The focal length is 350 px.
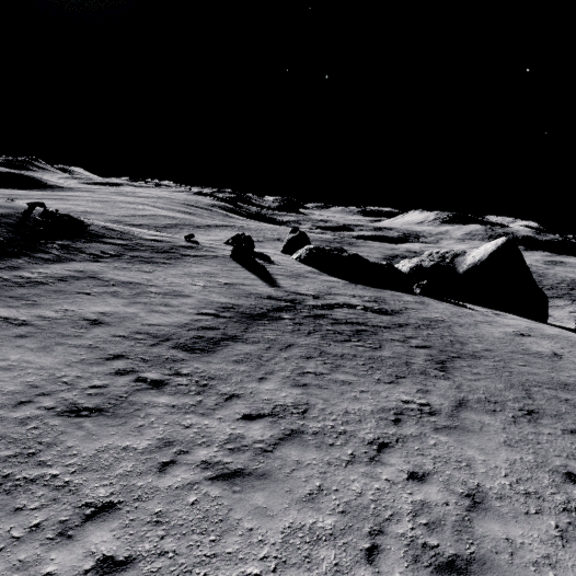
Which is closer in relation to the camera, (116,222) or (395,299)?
(395,299)

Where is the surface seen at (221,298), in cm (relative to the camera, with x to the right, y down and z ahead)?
(-327, 55, 1780)

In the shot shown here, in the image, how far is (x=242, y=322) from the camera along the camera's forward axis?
15140mm

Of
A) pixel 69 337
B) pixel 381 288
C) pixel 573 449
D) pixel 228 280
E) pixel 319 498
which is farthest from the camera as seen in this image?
pixel 381 288

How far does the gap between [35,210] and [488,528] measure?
110ft

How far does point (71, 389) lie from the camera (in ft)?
30.5

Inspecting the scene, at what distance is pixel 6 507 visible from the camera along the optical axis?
5920 millimetres

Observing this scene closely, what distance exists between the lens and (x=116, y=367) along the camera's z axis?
1057cm

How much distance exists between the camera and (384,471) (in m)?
7.50

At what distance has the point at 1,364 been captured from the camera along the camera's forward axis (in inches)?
397

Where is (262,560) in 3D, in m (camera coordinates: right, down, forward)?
(-0.38, 4.19, 5.40)

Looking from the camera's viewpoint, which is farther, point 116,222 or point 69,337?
point 116,222

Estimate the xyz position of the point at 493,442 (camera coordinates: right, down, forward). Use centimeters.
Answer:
(542, 409, 889)

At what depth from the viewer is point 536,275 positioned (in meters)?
70.3

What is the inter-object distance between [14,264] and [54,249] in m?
3.27

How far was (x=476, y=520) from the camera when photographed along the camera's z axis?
21.2 ft

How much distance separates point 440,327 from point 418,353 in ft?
14.1

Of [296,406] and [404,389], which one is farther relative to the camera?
[404,389]

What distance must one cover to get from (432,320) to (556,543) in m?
13.2

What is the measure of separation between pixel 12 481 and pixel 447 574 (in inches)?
295

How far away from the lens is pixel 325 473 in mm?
7281

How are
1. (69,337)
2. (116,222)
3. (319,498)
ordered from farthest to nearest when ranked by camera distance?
(116,222) > (69,337) > (319,498)

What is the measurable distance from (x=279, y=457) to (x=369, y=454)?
2.10 metres
